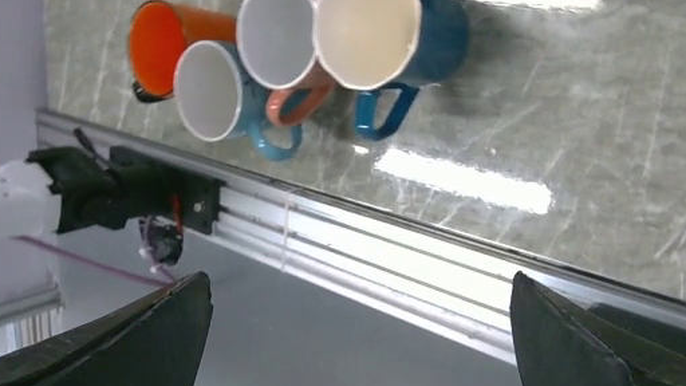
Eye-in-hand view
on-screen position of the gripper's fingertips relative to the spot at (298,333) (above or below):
above
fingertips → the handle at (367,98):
23.5 cm
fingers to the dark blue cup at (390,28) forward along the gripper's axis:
23.5 cm
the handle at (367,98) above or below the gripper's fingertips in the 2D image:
above
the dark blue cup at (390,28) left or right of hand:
right
